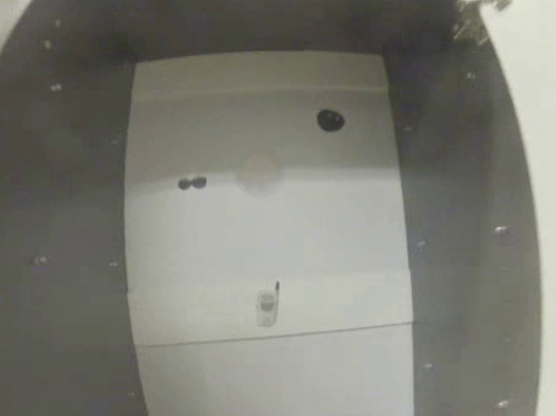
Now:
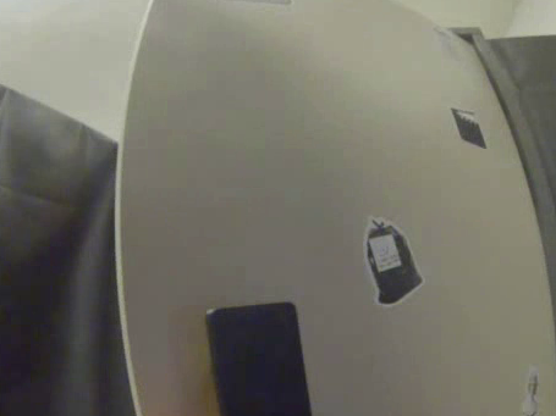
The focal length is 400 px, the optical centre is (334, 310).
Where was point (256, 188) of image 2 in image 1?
out of view
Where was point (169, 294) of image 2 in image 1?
out of view
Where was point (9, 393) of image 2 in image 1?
out of view
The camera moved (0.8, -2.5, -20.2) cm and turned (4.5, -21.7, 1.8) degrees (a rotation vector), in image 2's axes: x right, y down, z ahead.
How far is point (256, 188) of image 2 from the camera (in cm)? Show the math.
In image 1: out of view, so can't triangulate
Depth ≈ 14.6 cm
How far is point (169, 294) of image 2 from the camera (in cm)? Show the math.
In image 1: out of view, so can't triangulate
Depth ≈ 12.3 cm
